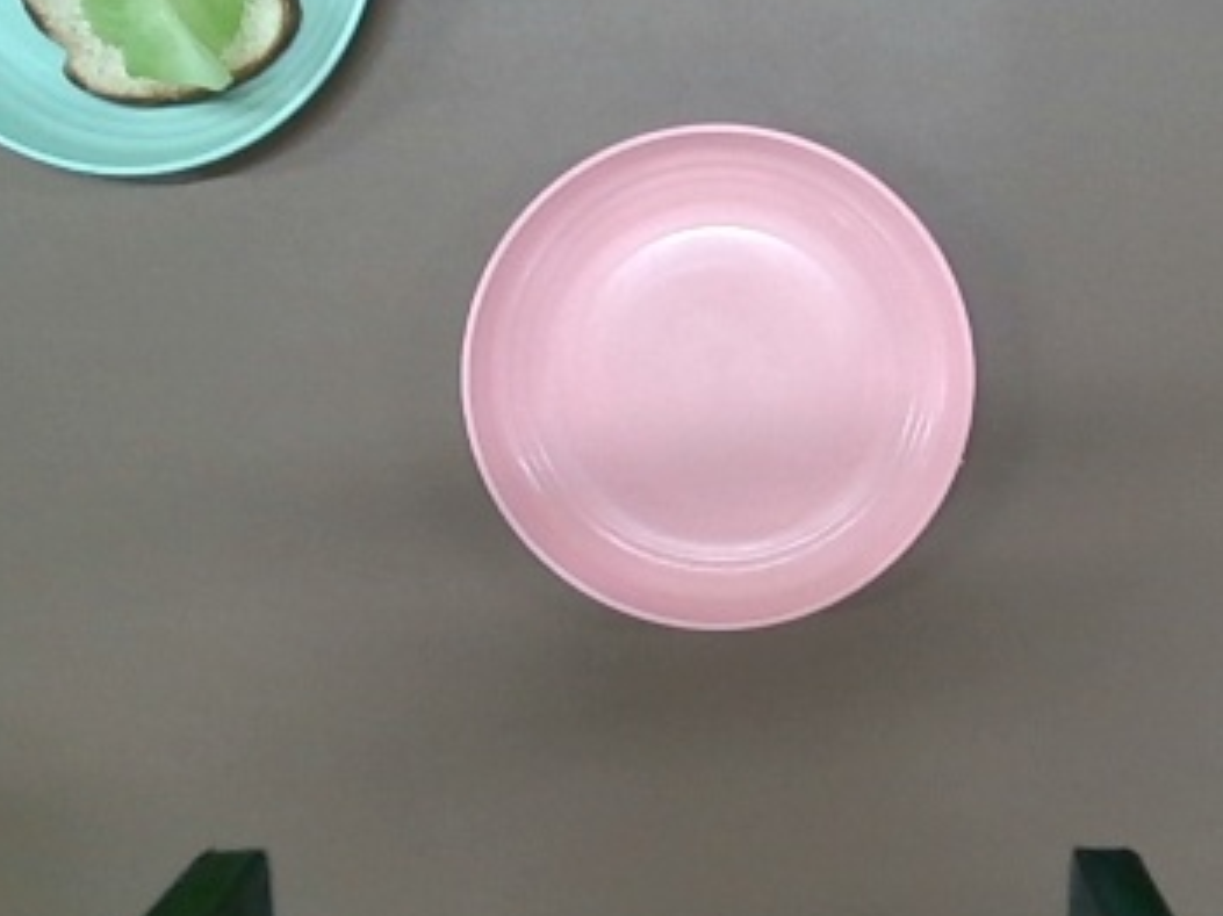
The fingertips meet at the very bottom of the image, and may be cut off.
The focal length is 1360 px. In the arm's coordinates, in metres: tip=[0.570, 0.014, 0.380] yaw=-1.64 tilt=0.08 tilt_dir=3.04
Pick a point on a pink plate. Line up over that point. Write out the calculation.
Pink plate: at (722, 339)
Spot straight below the gripper: (737, 367)
Gap right in the image ~ -0.005 m
Gap up in the image ~ 0.012 m
Image right, in the arm's axes = (cos(yaw), sin(yaw)) = (cos(-1.64), sin(-1.64)) = (-0.069, -0.998)
Image up, in the arm's axes = (-sin(yaw), cos(yaw)) = (0.998, -0.069)
Move = gap right * image right + gap up * image up = -0.005 * (-0.069, -0.998) + 0.012 * (0.998, -0.069) = (0.012, 0.004) m
New position = tip + move = (0.570, 0.014) + (0.012, 0.004) = (0.582, 0.018) m
Distance to move = sqrt(0.012**2 + 0.004**2) = 0.013 m
Lined up before the move (within 0.02 m)? 0.013 < 0.02, so yes
